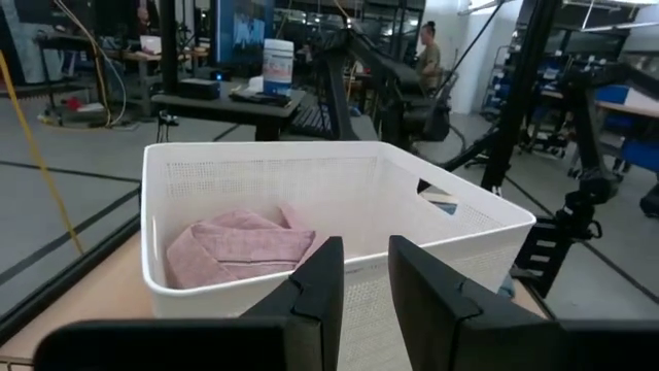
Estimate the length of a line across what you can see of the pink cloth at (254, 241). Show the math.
Actual span ≈ 19.3 cm
Edge pixels: (167, 257), (313, 231)
Apparent span = sqrt((313 - 167)^2 + (257 - 231)^2) = 148 px
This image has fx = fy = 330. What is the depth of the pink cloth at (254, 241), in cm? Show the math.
Depth = focal length * actual span / apparent span = 330 * 19.3 / 148 = 43.0 cm
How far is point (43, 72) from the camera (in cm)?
444.5
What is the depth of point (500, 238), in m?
0.315
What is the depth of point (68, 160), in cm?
310.6
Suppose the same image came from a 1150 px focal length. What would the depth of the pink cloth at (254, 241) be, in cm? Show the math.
Depth = focal length * actual span / apparent span = 1150 * 19.3 / 148 = 150.0 cm
